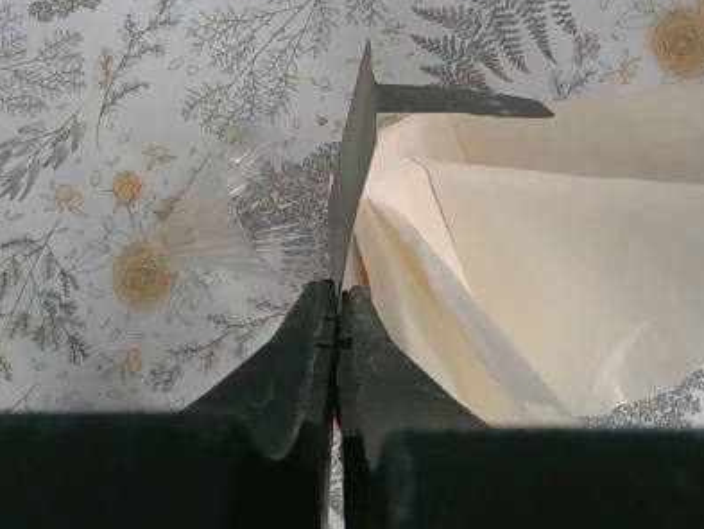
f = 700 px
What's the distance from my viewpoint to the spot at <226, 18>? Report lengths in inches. About 16.8 in.
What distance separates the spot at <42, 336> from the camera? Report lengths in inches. Approximately 17.0 in.
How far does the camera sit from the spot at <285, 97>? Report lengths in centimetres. Roughly 42.8 cm from the viewpoint.
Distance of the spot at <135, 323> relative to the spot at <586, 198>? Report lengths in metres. It's about 0.304 m.
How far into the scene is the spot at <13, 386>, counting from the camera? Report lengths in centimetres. Close to 43.2 cm.
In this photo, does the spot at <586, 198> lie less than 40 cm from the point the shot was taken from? Yes.
